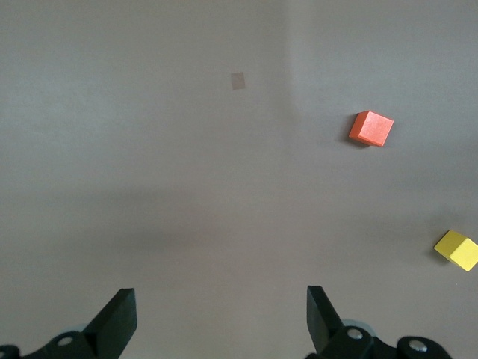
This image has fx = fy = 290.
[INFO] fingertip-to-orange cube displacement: right: 234 millimetres, up: 125 millimetres, forward: 348 millimetres
